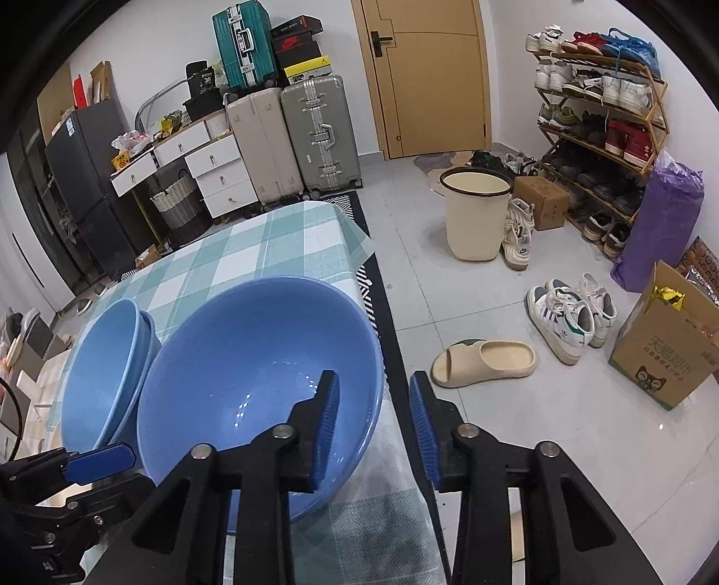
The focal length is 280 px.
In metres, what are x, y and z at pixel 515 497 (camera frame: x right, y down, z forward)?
(0.369, 0.485, 0.520)

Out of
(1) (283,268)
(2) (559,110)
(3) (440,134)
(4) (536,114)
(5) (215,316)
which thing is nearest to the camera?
(5) (215,316)

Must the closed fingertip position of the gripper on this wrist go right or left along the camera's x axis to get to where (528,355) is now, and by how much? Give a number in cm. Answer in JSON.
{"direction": "right", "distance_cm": 47.0}

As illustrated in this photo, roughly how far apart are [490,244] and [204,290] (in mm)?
1011

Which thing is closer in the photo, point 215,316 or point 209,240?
point 215,316

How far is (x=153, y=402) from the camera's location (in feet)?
0.508

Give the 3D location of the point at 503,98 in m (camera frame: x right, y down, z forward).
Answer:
(1.175, -1.902, 1.729)

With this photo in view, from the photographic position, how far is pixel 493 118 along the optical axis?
1.978m

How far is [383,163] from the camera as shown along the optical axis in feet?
7.148

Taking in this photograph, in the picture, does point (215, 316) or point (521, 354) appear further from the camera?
point (521, 354)

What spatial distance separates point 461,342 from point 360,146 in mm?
2047

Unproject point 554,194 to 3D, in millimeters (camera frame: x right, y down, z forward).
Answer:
(931, -595, 1102)

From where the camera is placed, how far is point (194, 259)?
18.96 inches

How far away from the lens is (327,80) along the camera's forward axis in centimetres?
120.2

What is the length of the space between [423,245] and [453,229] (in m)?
0.213

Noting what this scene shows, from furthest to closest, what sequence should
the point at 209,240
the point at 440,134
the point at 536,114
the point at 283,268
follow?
the point at 440,134 → the point at 536,114 → the point at 209,240 → the point at 283,268

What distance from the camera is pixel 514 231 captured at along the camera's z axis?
3.275 ft

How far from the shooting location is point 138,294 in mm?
456

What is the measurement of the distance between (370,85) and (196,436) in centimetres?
250.3

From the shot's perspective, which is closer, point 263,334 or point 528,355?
point 263,334

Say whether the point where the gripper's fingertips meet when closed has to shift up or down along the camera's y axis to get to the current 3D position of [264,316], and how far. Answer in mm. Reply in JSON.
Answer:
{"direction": "up", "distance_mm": 31}

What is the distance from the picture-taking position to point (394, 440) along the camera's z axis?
0.210 metres

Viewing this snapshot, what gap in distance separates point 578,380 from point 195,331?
949mm

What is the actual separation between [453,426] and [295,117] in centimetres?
182.9

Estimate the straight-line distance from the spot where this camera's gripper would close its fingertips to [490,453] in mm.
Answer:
72

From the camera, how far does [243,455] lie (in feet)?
0.218

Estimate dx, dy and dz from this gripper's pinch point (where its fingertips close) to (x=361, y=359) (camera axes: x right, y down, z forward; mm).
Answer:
(-9, -5, 47)
